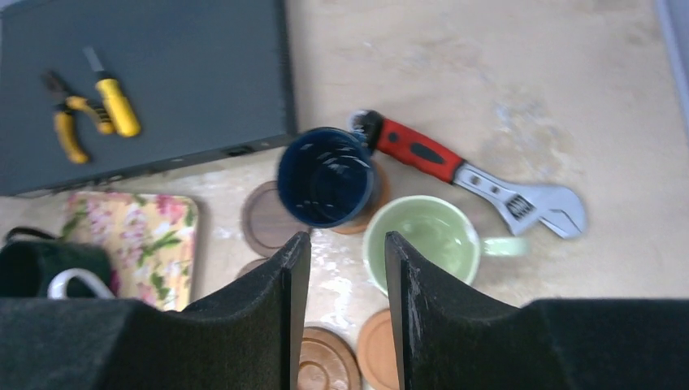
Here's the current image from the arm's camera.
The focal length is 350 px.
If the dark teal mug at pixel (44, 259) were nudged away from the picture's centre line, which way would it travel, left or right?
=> left
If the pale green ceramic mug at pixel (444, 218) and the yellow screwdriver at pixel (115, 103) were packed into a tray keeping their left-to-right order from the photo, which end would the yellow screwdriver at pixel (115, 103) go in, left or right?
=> left
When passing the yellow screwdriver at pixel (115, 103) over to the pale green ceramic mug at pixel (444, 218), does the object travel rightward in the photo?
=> yes
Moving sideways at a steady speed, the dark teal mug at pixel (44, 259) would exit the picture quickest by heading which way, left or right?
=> left
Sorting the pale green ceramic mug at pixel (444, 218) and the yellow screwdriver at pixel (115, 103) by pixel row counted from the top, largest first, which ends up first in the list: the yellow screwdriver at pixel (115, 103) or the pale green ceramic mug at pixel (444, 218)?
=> the pale green ceramic mug
